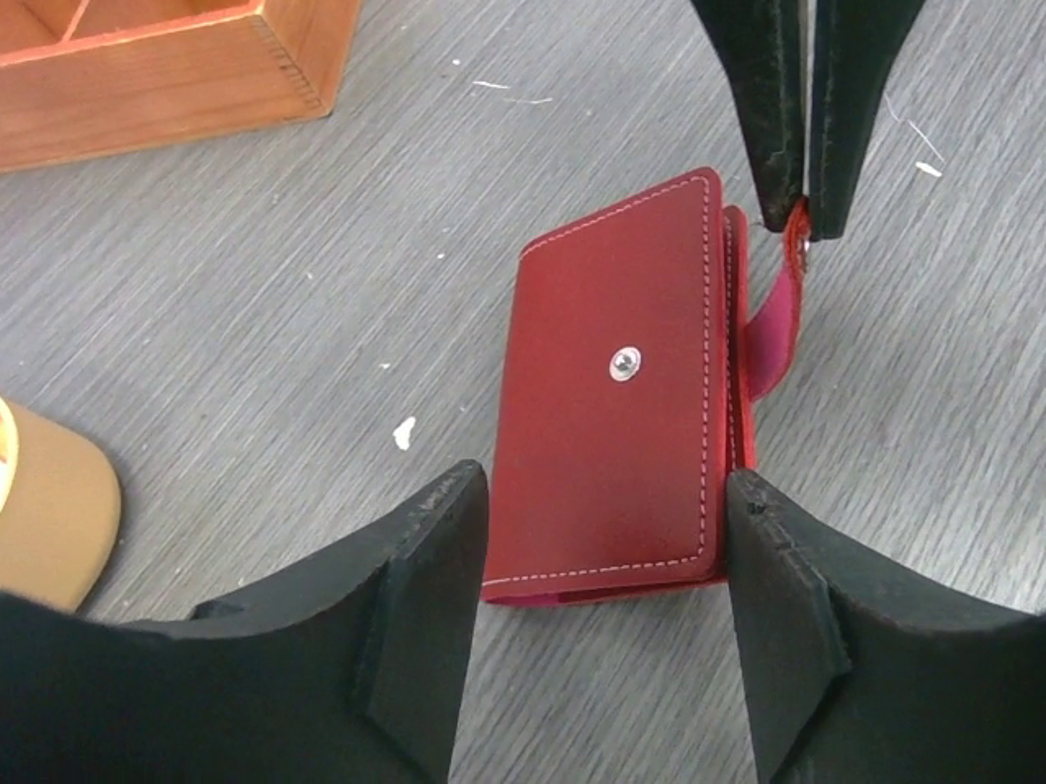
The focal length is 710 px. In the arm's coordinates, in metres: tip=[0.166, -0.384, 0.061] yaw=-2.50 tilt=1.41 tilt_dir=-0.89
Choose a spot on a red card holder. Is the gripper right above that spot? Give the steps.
Red card holder: pixel (623, 432)
Where the gripper would land: (613, 499)
Error right in the picture ≈ 0.002 m
Error up in the picture ≈ 0.016 m
Picture right, in the arm's axes = (cos(yaw), sin(yaw)) = (cos(-2.50), sin(-2.50)) = (-0.801, -0.598)
Picture up, in the arm's axes = (-sin(yaw), cos(yaw)) = (0.598, -0.801)
Move = error right × picture right + error up × picture up = 0.002 × (-0.801, -0.598) + 0.016 × (0.598, -0.801) = (0.008, -0.014) m
New position = tip + move = (0.166, -0.384) + (0.008, -0.014) = (0.174, -0.398) m
Length of the move = √(0.008² + (-0.014)²) = 0.016 m
Lined up (within 0.02 m)? 0.016 < 0.02, so yes
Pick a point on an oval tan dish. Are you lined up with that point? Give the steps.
Oval tan dish: pixel (22, 485)
Where the gripper would land: (613, 499)
Error right in the picture ≈ -0.160 m
Error up in the picture ≈ 0.012 m
Picture right, in the arm's axes = (cos(yaw), sin(yaw)) = (cos(-2.50), sin(-2.50)) = (-0.801, -0.598)
Picture up, in the arm's axes = (-sin(yaw), cos(yaw)) = (0.598, -0.801)
Move = error right × picture right + error up × picture up = -0.160 × (-0.801, -0.598) + 0.012 × (0.598, -0.801) = (0.135, 0.086) m
New position = tip + move = (0.166, -0.384) + (0.135, 0.086) = (0.301, -0.298) m
Length of the move = √(0.135² + 0.086²) = 0.160 m
Lined up (within 0.02 m)? 0.160 ≥ 0.02, so no
